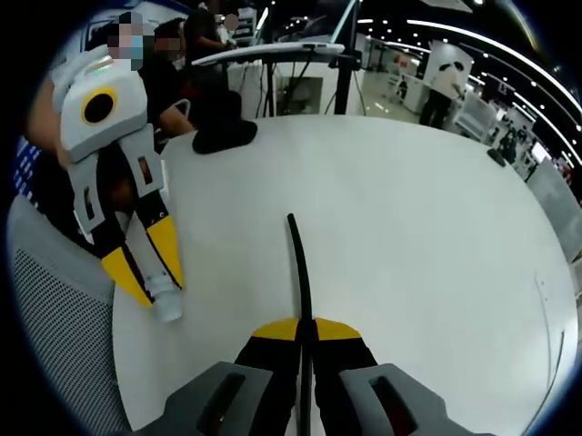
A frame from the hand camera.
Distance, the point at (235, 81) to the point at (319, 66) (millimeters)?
Roughly 663 mm.
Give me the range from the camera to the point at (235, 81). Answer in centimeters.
Roughly 107.5 cm.
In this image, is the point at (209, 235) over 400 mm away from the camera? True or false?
False.
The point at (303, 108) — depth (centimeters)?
Roughly 194.6 cm.
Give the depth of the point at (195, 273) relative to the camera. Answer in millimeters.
Roughly 138 mm.
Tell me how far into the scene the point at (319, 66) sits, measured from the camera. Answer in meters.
Roughly 1.123 m.
